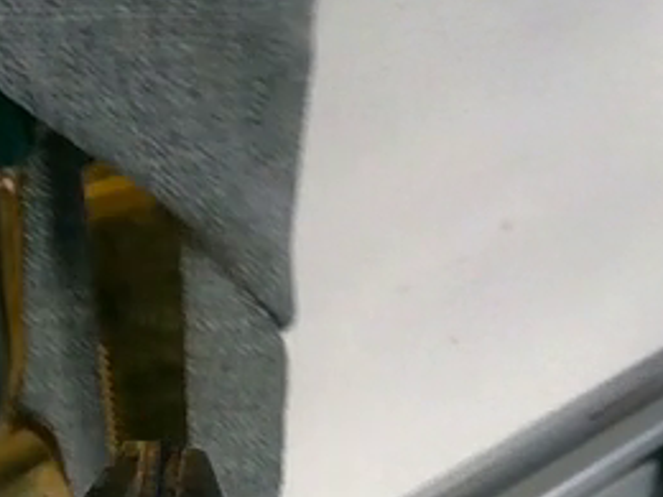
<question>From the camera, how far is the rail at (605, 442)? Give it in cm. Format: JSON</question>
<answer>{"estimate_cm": 33.3}</answer>
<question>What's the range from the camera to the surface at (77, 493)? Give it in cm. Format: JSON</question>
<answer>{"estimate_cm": 19.2}</answer>
